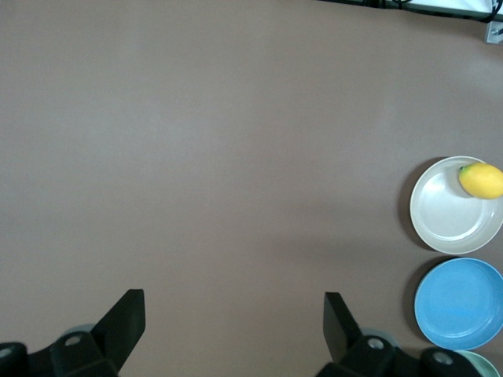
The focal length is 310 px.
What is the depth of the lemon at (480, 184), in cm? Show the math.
Real span ~ 6.8 cm
Edges: (480, 162), (480, 198)
Span in pixels = 198 - 162 = 36 px
Distance = focal length * real span / span in pixels = 310 * 6.8 / 36 = 58.6 cm
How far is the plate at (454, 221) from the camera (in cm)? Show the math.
Real span ~ 19.8 cm
Edges: (432, 165), (478, 248)
Span in pixels = sqrt((478 - 432)**2 + (248 - 165)**2) = 95 px
Distance = focal length * real span / span in pixels = 310 * 19.8 / 95 = 64.6 cm
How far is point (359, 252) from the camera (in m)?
0.629
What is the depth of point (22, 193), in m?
0.600
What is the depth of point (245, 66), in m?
0.593
